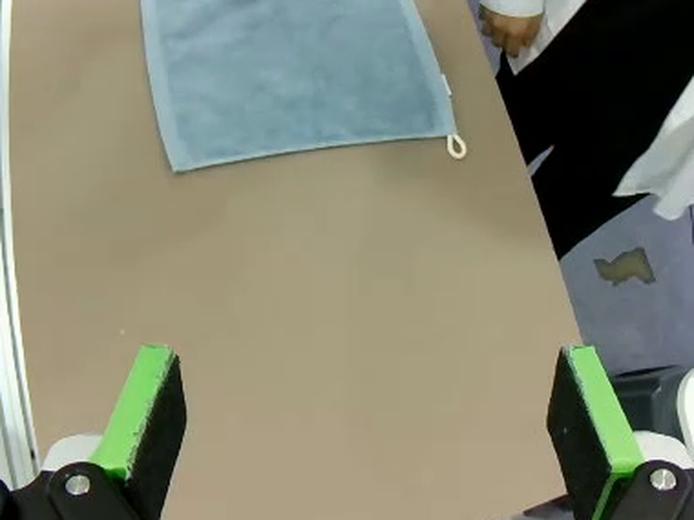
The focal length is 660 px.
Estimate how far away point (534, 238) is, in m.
0.762
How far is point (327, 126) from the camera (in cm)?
75.2
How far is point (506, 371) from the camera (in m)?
0.692
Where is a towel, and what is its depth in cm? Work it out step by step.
Location: (285, 39)
Edge pixels: (147, 54), (426, 32)
Size in pixels = sqrt((426 - 147)^2 + (54 - 32)^2) = 280 px
Real size ≈ 35.1 cm
Depth = focal length * real size / size in pixels = 660 * 35.1 / 280 = 82.7 cm
